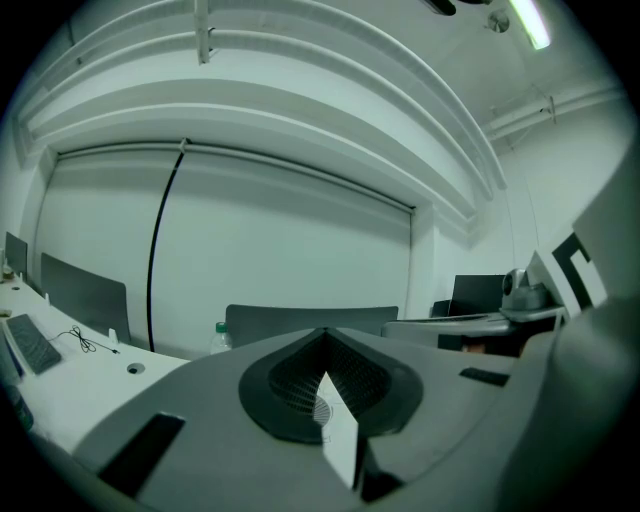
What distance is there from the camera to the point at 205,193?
25.90 inches

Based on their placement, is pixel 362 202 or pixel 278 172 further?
pixel 362 202

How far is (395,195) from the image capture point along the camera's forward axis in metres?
1.070

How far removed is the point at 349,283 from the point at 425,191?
3.106ft

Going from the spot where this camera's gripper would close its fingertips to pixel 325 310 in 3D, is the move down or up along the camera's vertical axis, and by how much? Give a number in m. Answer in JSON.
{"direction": "down", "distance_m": 0.170}

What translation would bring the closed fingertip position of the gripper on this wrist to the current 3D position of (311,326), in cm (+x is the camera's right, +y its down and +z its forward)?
(-4.7, 22.6, 44.1)

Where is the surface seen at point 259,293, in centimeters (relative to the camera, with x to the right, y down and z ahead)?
(-32.3, 20.3, 74.0)

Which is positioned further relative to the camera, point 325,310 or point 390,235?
point 390,235

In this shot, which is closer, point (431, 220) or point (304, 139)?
point (304, 139)

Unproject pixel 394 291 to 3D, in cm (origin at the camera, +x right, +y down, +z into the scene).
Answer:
(56.8, 28.8, 109.0)

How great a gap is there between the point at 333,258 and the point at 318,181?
0.500 meters

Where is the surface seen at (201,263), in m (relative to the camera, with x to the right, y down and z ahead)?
(-0.602, 0.045, 0.641)

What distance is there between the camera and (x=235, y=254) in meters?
0.708

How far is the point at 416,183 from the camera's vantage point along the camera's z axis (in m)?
0.967

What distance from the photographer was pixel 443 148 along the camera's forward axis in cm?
104.4

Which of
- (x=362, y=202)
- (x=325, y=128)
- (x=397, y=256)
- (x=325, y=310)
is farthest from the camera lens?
(x=397, y=256)

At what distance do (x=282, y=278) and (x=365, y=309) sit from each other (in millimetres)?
450

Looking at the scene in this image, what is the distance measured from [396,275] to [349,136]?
103.9 centimetres

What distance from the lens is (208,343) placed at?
2.019 feet

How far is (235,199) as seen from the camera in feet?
2.359

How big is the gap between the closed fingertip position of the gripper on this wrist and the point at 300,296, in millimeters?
743

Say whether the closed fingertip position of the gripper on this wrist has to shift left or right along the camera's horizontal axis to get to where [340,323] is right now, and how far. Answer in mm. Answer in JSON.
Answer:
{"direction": "right", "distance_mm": 72}

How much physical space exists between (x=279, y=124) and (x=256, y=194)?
393 mm

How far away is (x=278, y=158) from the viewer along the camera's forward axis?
803 millimetres

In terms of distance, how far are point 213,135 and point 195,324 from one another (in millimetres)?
1018

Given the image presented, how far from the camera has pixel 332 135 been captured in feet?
2.448

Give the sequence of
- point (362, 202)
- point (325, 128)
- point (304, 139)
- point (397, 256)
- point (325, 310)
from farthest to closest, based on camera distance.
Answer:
point (397, 256)
point (362, 202)
point (325, 128)
point (304, 139)
point (325, 310)
